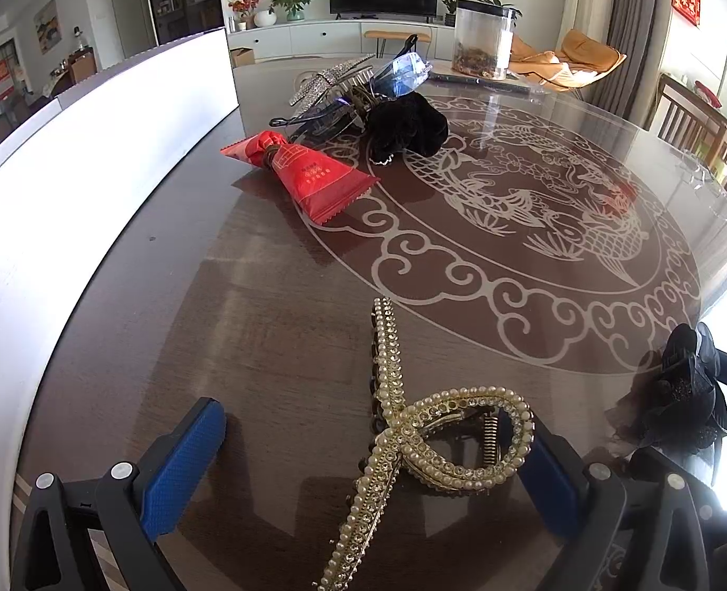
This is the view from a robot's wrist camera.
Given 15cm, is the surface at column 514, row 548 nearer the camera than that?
Yes.
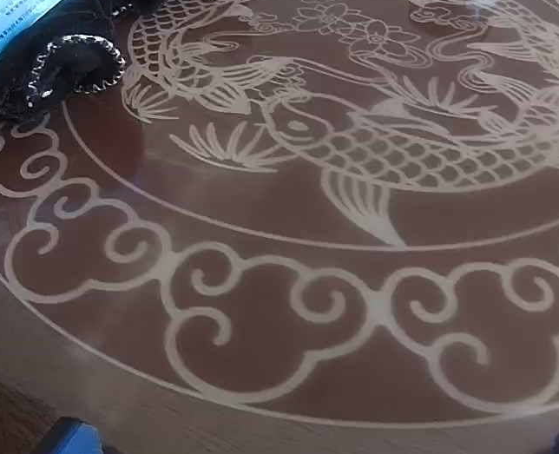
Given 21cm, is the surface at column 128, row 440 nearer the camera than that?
Yes.
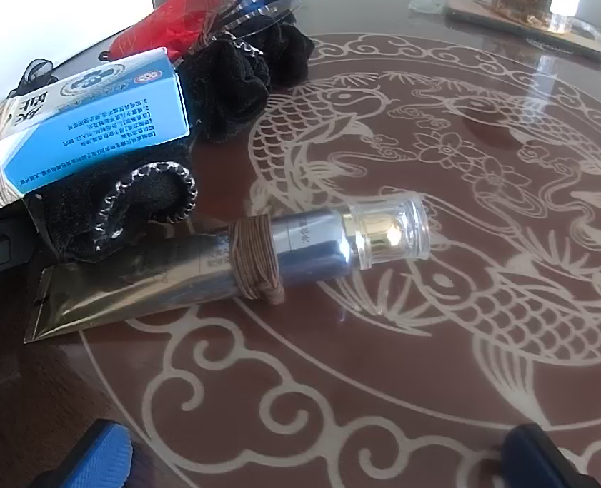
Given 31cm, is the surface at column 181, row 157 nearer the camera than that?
Yes.
